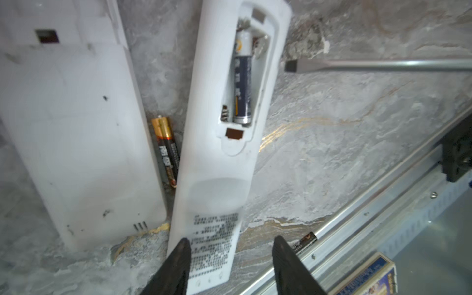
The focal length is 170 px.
Please give the horizontal and the vertical move that line up the jaws with the open remote at (217, 179). A rough figure will do.
7mm left / 32mm up
How far forward of the tool tip is the open remote at (217, 179), along the tool axis? A rough figure will do.
18mm
